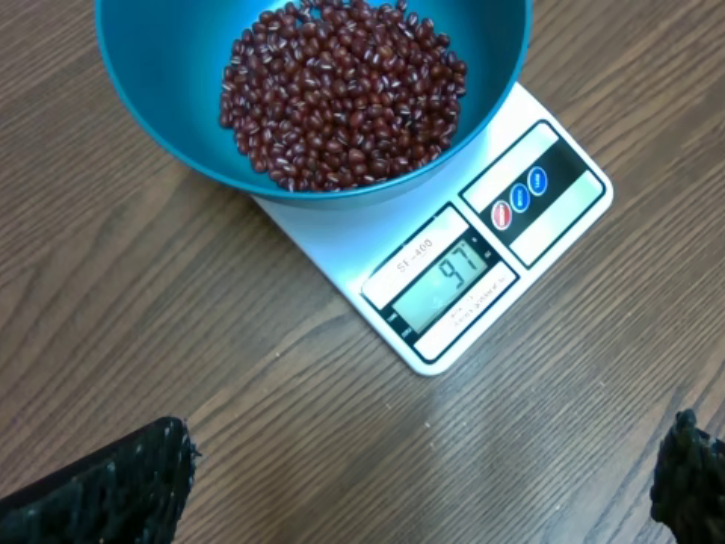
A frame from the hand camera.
State the distance between the gripper fingertips and the beans. Tell me briefly.
My estimate: 191 millimetres.

What lateral offset separates the display from the gripper's fingertips? Tell me briefly.
Looks like 8 millimetres to the right.

What's the approach distance from the fingertips to the display? Tell me briefly.
156 millimetres forward.

